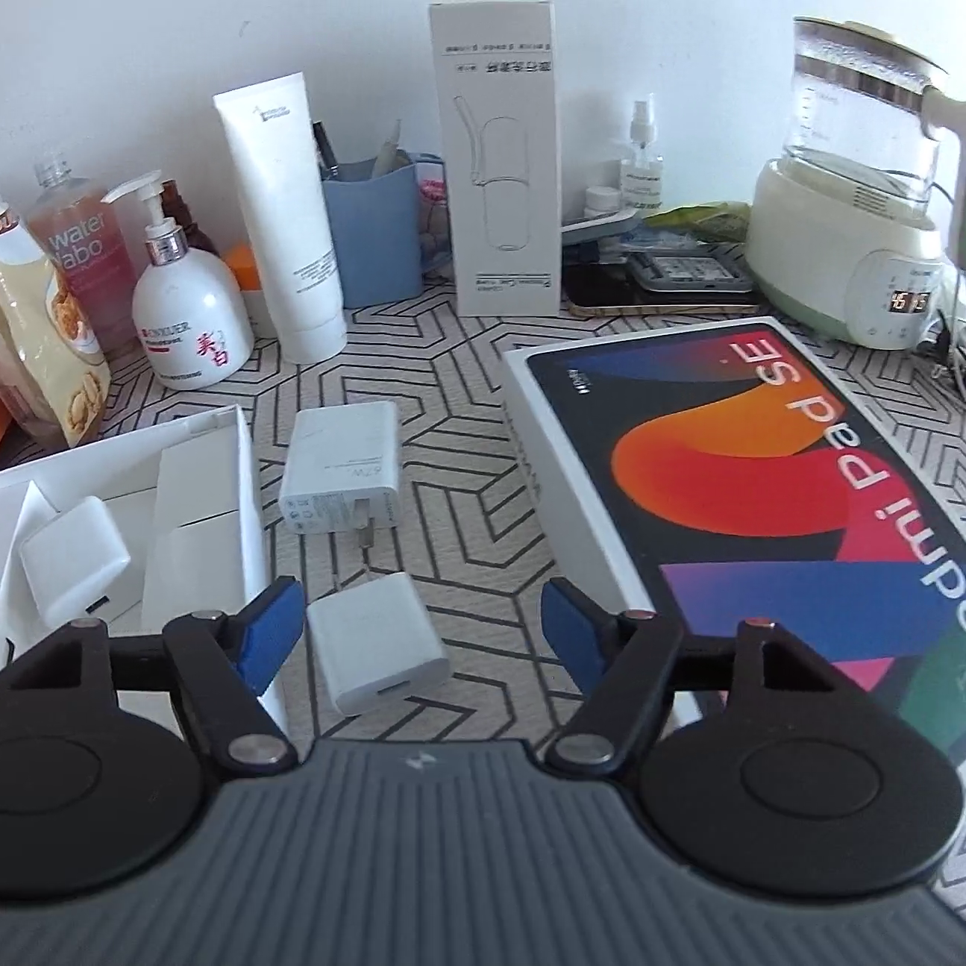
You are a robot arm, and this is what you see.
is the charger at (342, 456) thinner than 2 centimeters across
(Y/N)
N
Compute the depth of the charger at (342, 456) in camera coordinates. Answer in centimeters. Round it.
about 25 centimeters
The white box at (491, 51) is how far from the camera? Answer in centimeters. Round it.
about 25 centimeters
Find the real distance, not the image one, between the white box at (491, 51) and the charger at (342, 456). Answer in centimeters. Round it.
about 24 centimeters
